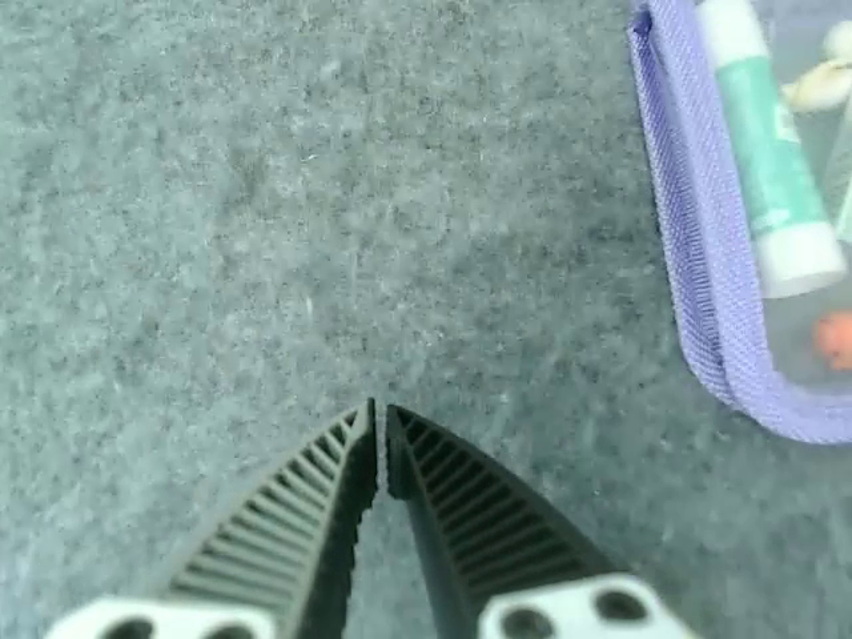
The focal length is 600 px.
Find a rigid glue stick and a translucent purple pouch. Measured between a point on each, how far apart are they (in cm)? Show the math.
Rigid glue stick: at (800, 260), depth ≈ 14.7 cm
Translucent purple pouch: at (714, 280), depth ≈ 14.4 cm
Difference in the image plane ≈ 2.3 cm
Depth difference = 14.7 - 14.4 = 0.3 cm
Distance = √(difference in the image plane² + depth difference²) = √(2.3² + 0.3²) = 2.3 cm
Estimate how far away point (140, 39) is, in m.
0.19
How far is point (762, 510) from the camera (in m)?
0.15
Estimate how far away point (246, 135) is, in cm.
18.0
